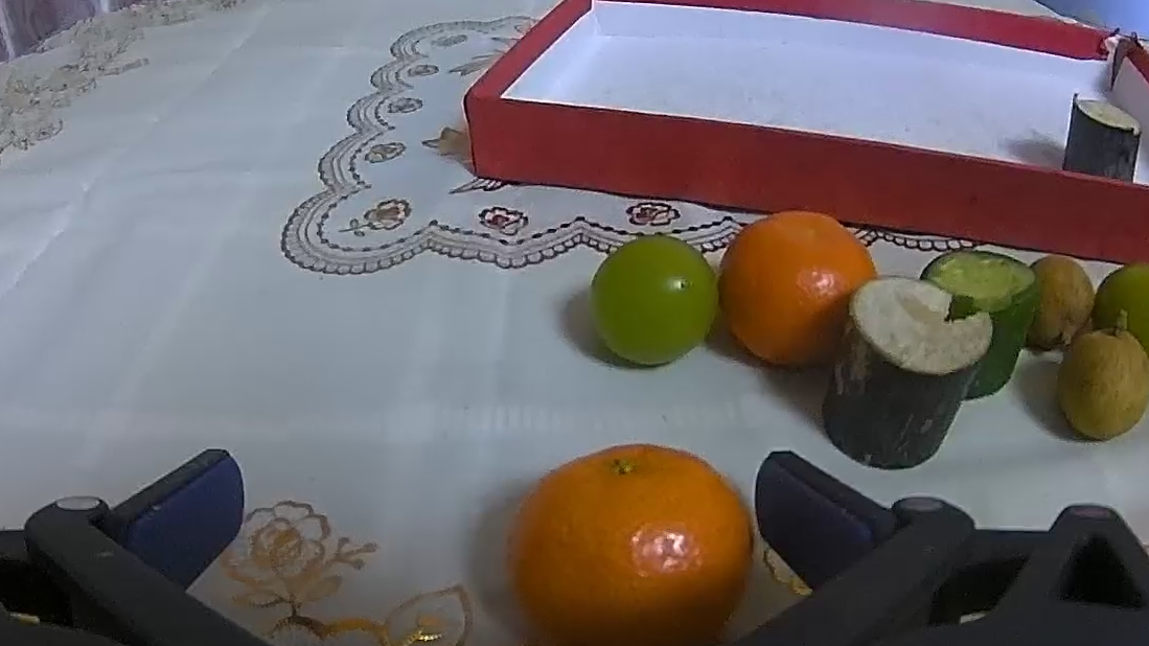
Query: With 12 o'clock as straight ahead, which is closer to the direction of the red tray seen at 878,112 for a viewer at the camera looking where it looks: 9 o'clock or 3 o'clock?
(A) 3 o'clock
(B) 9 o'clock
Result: (A)
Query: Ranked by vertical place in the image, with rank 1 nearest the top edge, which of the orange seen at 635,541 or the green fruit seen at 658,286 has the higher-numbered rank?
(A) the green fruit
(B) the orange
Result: (B)
